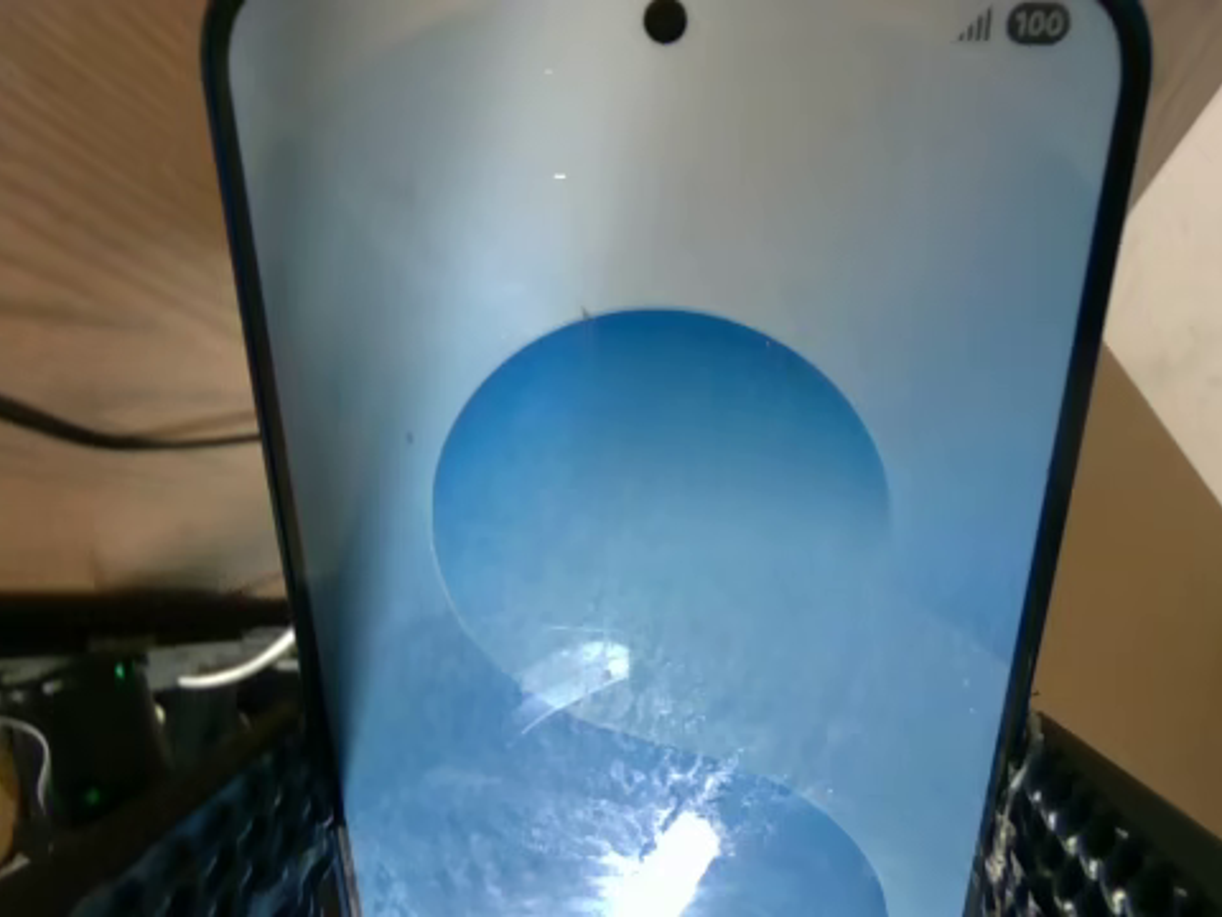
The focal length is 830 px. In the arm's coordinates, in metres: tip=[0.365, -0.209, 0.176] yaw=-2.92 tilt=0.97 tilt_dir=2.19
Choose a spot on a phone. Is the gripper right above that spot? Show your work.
Phone: pixel (678, 245)
Where the gripper would land: (663, 751)
Offset right in the image ≈ 0.023 m
Offset up in the image ≈ 0.037 m
Image right, in the arm's axes = (cos(yaw), sin(yaw)) = (cos(-2.92), sin(-2.92)) = (-0.976, -0.220)
Image up, in the arm's axes = (-sin(yaw), cos(yaw)) = (0.220, -0.976)
Move = offset right × image right + offset up × image up = 0.023 × (-0.976, -0.220) + 0.037 × (0.220, -0.976) = (-0.014, -0.041) m
New position = tip + move = (0.365, -0.209) + (-0.014, -0.041) = (0.351, -0.250) m
Length of the move = √((-0.014)² + (-0.041)²) = 0.043 m
Lined up (within 0.02 m)? 0.043 ≥ 0.02, so no
